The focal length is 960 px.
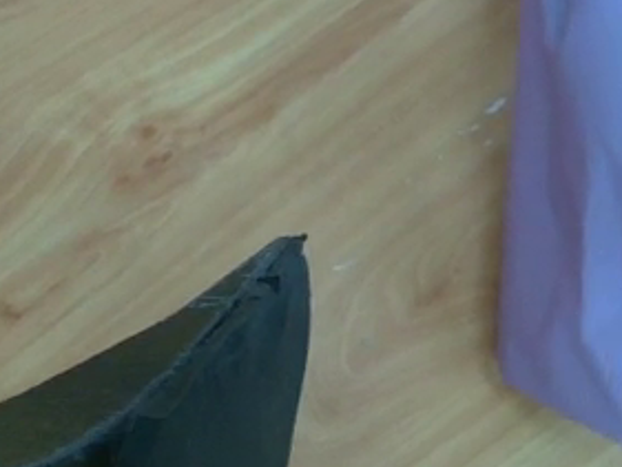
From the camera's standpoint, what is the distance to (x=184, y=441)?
91 mm

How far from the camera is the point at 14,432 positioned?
3.26 inches

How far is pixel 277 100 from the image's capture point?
0.350 meters

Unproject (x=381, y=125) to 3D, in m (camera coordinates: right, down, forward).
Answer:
(0.026, -0.039, 0.345)

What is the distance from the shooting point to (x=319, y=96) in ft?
1.141

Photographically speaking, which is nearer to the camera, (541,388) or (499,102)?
(541,388)

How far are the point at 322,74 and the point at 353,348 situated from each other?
99mm

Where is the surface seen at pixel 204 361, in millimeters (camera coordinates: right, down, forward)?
(-10, 12, 99)

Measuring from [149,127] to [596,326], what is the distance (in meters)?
0.176

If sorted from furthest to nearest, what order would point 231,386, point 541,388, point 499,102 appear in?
point 499,102 > point 541,388 > point 231,386

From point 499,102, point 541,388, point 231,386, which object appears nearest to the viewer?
point 231,386

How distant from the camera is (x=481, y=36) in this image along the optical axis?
0.340 metres

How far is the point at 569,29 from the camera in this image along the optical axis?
255mm

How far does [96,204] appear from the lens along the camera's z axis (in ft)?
1.173

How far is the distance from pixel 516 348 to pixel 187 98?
14.7 centimetres

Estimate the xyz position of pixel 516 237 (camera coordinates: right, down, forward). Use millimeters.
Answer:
(69, 2, 314)

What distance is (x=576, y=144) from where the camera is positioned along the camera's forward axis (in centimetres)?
26.1

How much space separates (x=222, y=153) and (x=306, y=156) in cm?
3.0

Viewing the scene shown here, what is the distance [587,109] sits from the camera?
25.4 centimetres

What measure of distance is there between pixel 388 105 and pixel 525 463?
136 millimetres

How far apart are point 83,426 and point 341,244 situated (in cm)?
26.4

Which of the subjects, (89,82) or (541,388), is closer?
(541,388)

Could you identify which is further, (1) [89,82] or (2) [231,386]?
(1) [89,82]
